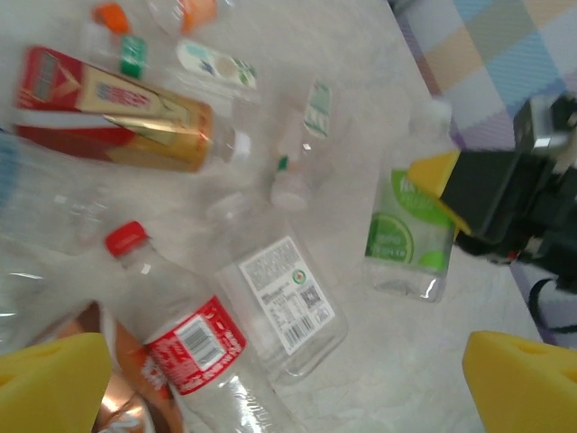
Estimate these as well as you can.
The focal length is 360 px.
The physical width of the red label near (201, 347) comes out to 0.058 m.
